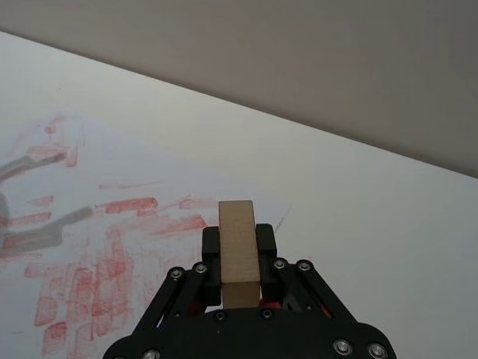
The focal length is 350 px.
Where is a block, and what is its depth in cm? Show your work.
Location: (237, 253)
Opposite edges: (219, 255), (259, 253)
Apparent span = √((259 - 219)² + (255 - 253)²) = 40 px
Physical span ≈ 1.7 cm
Depth = focal length × physical span / apparent span = 350 × 1.7 / 40 = 14.9 cm
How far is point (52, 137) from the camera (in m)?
0.35
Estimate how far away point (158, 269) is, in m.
0.24
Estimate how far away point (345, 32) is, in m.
0.34
